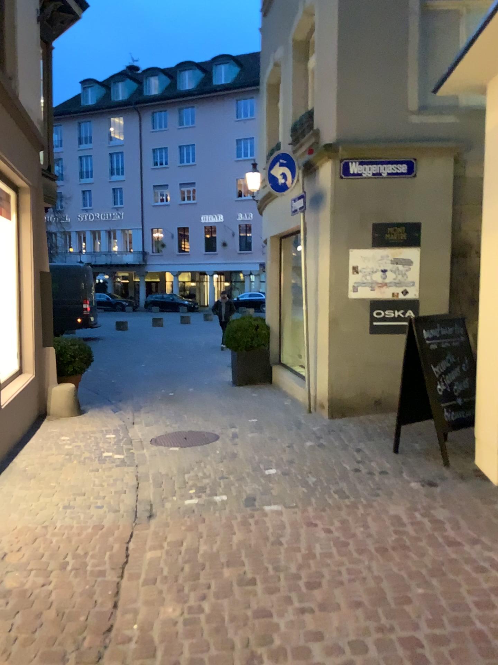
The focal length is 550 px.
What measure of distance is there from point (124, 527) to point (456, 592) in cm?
198

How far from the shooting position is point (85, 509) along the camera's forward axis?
3766mm

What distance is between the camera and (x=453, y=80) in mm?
4137

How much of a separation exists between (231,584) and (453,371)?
298 centimetres

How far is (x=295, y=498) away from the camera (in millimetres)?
3865

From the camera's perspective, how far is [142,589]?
2688mm

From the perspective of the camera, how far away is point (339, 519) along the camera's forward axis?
3.47 metres

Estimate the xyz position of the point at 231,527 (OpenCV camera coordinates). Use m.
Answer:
(-0.11, 1.26, 3.42)

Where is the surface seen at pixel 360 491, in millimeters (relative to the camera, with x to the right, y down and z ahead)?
(817, 1200, 3969)

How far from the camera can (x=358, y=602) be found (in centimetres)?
248

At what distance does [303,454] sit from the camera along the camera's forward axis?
4812 mm

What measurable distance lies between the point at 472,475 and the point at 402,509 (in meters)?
0.96

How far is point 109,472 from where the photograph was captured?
4.54 m

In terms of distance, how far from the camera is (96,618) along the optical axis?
2.44 metres

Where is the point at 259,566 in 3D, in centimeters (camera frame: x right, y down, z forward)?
(6, 127, 288)
